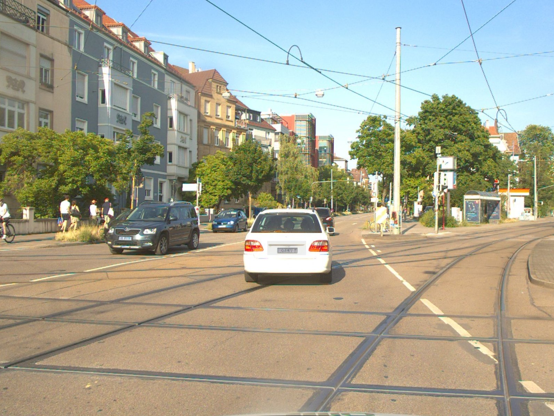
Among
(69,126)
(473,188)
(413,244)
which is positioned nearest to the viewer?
(413,244)

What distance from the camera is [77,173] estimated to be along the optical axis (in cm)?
2970

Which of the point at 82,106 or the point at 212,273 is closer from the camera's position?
the point at 212,273

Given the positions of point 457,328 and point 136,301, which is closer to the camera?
point 457,328

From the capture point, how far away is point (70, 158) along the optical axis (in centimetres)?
2953

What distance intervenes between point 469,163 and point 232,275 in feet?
173

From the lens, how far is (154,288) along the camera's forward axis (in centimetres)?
1079

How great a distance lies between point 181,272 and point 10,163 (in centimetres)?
2492

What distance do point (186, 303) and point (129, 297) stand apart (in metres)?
1.19

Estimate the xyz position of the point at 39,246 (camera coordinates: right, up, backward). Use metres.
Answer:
(-9.20, -1.41, -22.14)

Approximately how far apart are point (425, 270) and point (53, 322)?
31.3ft

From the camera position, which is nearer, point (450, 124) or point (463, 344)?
point (463, 344)

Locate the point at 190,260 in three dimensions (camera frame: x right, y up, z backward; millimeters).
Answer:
(-2569, -1480, -16756)

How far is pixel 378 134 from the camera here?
54.8m

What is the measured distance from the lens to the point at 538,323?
25.1 feet

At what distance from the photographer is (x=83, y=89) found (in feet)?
137

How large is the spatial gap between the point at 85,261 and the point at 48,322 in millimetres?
8636

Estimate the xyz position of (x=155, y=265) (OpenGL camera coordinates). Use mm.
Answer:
(-3274, -1458, -15217)

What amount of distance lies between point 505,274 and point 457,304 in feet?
17.8

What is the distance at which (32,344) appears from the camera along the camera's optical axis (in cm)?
630

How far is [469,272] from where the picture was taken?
46.1 feet

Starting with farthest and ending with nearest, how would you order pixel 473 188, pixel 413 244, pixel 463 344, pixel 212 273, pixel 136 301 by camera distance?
1. pixel 473 188
2. pixel 413 244
3. pixel 212 273
4. pixel 136 301
5. pixel 463 344

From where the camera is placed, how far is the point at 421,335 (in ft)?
22.5
